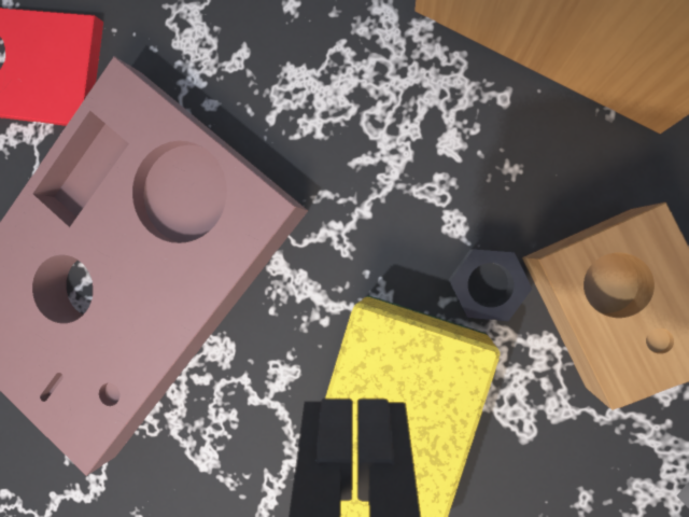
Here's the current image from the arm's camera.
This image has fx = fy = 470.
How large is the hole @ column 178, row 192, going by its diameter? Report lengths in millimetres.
52

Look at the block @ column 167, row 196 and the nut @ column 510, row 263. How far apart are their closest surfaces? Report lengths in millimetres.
82

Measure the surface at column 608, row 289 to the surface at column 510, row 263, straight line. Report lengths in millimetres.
43

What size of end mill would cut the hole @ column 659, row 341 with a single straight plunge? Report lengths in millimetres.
11

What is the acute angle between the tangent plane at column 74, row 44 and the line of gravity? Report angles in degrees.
90

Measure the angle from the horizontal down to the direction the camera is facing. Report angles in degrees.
80

